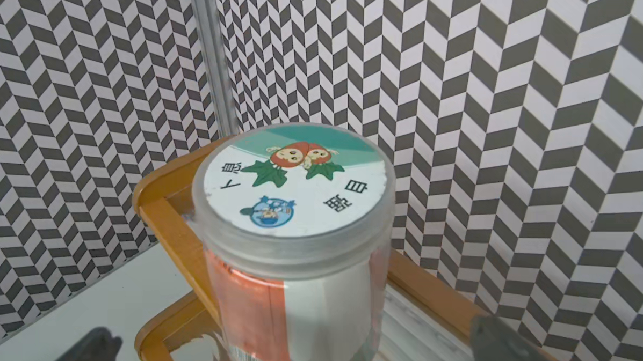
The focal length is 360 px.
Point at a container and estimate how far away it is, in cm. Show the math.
Location: (294, 199)
Opposite edges: (207, 261), (387, 261)
Span in the image = 387 − 207 = 180 px
Real span ≈ 7.0 cm
Distance from the camera = focal length × real span ÷ span in the image = 360 × 7.0 ÷ 180 = 14.0 cm
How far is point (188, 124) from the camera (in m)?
0.710
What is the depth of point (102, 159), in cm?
61.6
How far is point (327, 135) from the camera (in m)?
0.173
